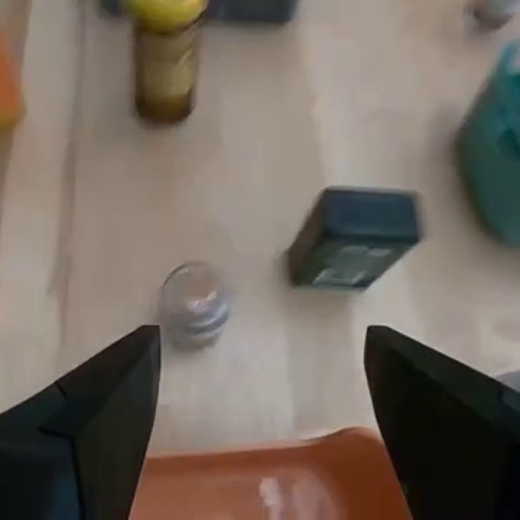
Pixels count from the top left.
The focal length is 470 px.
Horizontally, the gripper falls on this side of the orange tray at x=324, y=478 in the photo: left
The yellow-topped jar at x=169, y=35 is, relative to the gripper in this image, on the left.
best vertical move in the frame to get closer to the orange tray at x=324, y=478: down
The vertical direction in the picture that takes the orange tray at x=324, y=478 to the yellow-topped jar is up.
